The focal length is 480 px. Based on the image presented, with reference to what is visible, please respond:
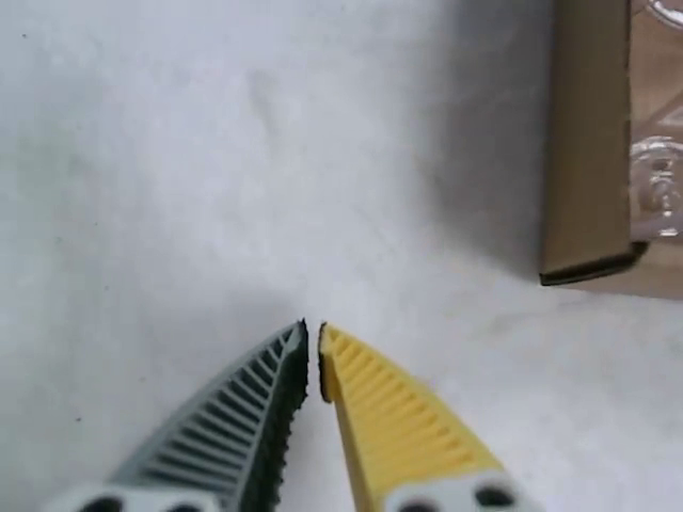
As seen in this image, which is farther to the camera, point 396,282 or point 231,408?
point 396,282

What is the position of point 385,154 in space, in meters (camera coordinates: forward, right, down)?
(0.143, 0.013, -0.031)

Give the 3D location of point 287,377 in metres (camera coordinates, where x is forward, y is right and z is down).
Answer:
(0.109, -0.012, 0.027)

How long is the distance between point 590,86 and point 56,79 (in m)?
0.157

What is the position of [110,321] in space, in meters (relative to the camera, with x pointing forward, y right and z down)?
(0.145, -0.069, 0.019)

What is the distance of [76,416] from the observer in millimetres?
142

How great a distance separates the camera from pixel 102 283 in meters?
0.146

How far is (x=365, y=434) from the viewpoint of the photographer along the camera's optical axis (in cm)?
9.2

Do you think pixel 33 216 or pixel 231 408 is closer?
pixel 231 408

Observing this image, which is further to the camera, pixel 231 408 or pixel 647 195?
pixel 647 195

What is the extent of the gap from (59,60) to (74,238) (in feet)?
0.197

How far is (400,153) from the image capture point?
143mm

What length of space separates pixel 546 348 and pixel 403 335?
39mm

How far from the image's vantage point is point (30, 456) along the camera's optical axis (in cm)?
14.2

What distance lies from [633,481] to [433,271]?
0.245 feet

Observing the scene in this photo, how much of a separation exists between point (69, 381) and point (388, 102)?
0.126 m

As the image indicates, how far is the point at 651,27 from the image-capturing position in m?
0.142

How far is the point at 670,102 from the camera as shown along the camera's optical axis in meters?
0.138

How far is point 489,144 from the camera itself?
0.141m

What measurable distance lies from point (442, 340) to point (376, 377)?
3.4cm

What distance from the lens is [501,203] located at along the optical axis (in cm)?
13.8
